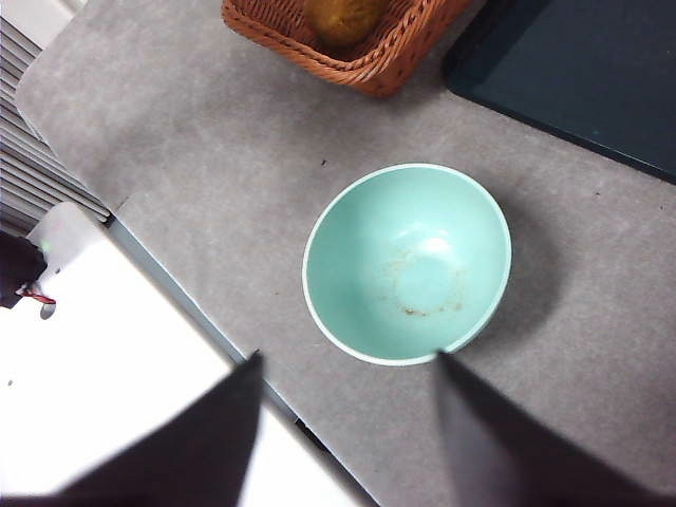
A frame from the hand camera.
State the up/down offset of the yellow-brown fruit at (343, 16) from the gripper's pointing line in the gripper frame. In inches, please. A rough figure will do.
Up by 4 inches.
